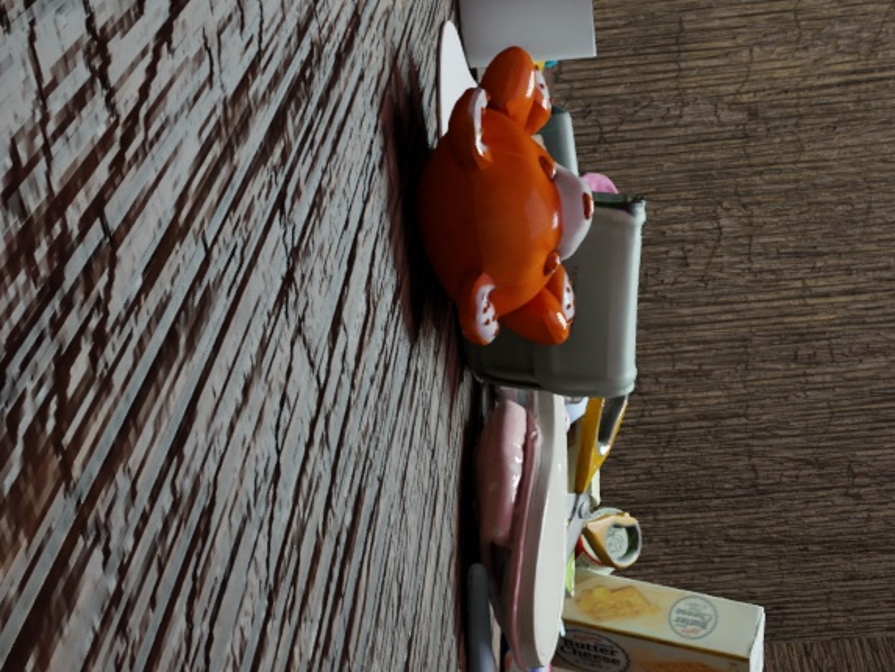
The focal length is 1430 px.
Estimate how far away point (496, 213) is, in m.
0.714
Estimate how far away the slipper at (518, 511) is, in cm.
90.9
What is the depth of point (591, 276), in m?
0.852
